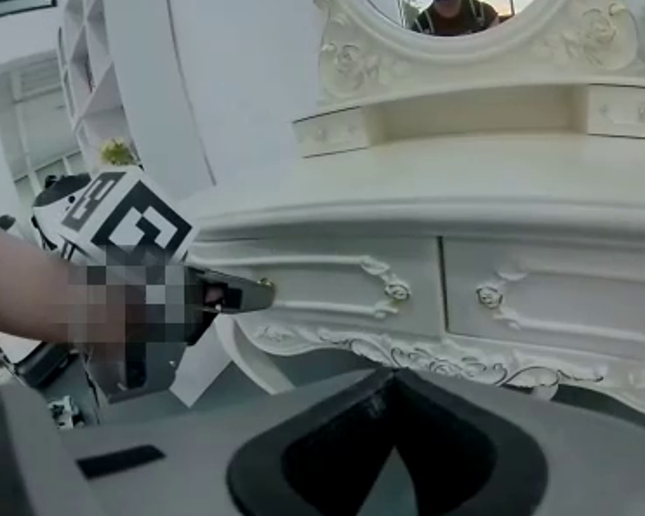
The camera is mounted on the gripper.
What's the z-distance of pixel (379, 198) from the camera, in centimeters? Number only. 19.6
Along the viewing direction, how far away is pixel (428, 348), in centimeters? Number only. 26.7
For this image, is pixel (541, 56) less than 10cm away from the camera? No.
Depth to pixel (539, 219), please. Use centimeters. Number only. 12.4
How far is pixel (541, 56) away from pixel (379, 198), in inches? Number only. 18.0
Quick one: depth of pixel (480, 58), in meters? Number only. 0.342
